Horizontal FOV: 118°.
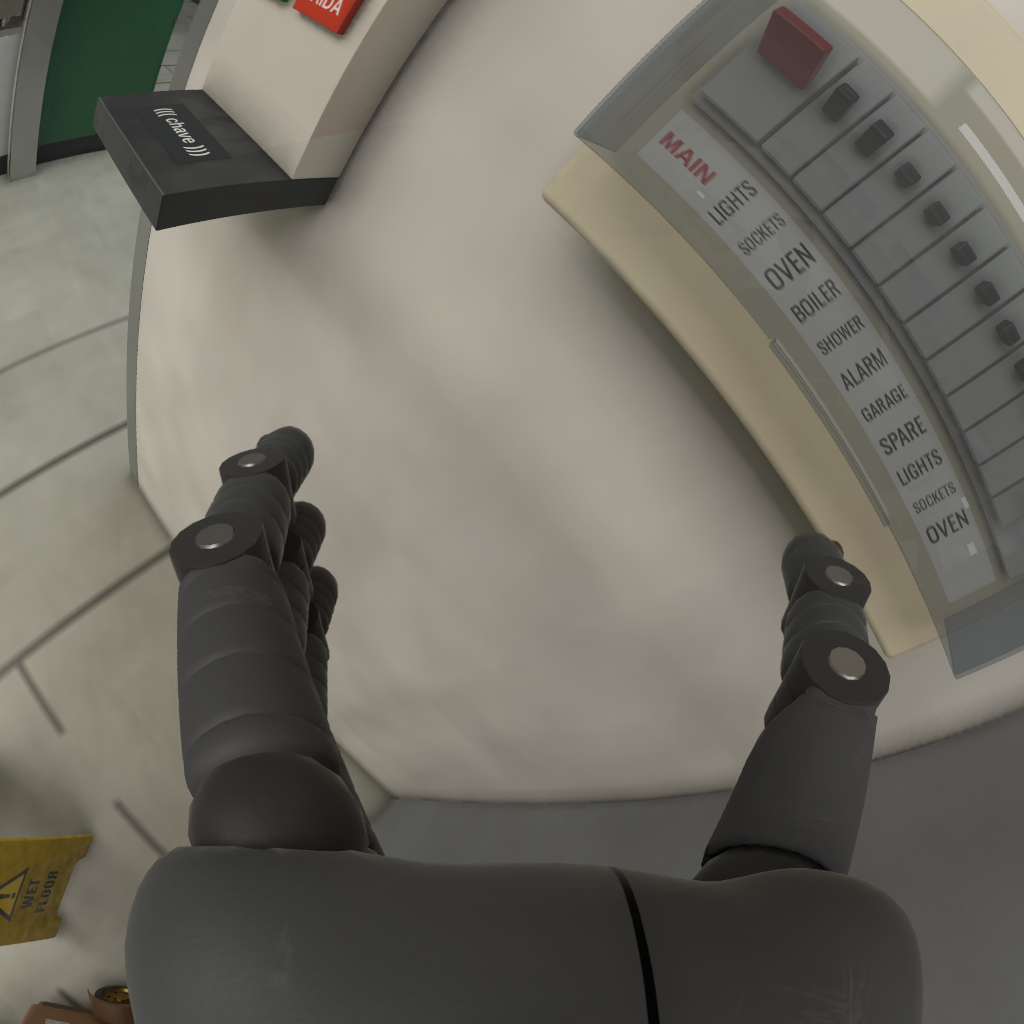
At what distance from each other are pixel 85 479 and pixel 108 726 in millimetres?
632

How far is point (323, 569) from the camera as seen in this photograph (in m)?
0.147

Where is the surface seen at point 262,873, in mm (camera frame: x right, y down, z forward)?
(-19, 28, 28)

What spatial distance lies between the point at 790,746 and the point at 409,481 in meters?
0.437

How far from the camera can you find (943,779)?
258mm

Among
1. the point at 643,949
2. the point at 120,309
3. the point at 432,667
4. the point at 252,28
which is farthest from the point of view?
the point at 120,309

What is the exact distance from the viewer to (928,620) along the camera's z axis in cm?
19.9

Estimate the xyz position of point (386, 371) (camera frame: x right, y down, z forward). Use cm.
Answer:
(-11.1, -12.4, 41.9)

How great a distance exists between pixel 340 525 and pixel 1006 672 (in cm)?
69.2

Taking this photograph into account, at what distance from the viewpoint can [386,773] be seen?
3.356ft

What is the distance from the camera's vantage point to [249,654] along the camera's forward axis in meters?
0.052

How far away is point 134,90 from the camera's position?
3.922 feet

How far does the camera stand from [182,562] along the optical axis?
66mm

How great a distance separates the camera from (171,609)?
3.289 feet

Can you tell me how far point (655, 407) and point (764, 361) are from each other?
0.119m

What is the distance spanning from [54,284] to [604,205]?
1.915m

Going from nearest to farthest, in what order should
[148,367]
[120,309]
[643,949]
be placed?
1. [643,949]
2. [148,367]
3. [120,309]

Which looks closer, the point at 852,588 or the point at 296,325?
the point at 852,588

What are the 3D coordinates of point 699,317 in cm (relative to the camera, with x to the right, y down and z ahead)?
(8.4, -8.7, 20.1)

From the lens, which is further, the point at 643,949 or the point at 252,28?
the point at 252,28

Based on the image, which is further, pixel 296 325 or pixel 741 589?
pixel 296 325

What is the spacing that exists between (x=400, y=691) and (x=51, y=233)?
2.071 metres

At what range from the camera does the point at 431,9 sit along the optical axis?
217mm
